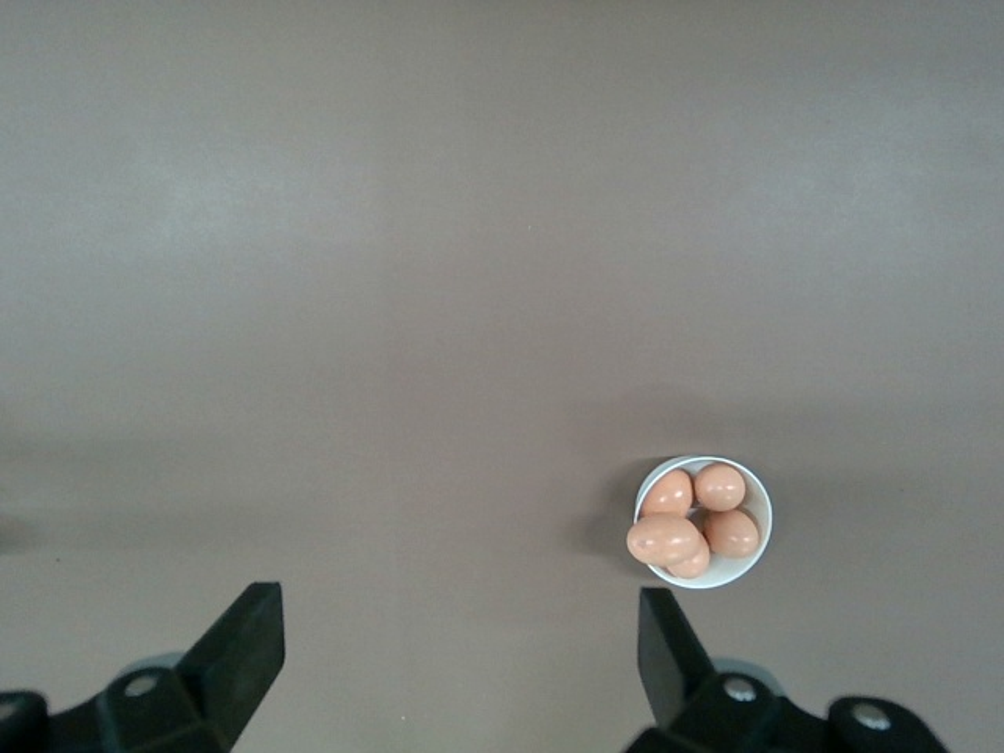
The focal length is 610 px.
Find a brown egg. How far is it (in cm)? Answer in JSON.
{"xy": [670, 494], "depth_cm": 51.7}
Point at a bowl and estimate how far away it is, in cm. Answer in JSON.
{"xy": [723, 571], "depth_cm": 52.9}
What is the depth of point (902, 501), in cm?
56.2
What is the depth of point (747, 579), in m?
0.573
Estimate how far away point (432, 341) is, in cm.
53.5
